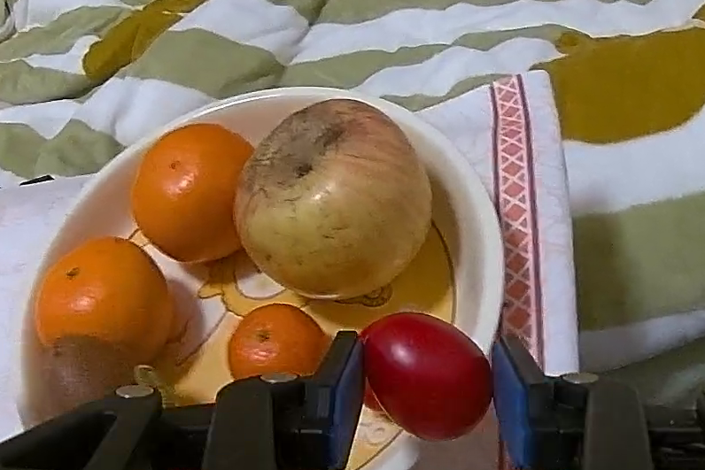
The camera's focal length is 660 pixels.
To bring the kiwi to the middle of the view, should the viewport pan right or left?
left
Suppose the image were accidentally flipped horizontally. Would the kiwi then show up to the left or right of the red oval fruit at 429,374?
right
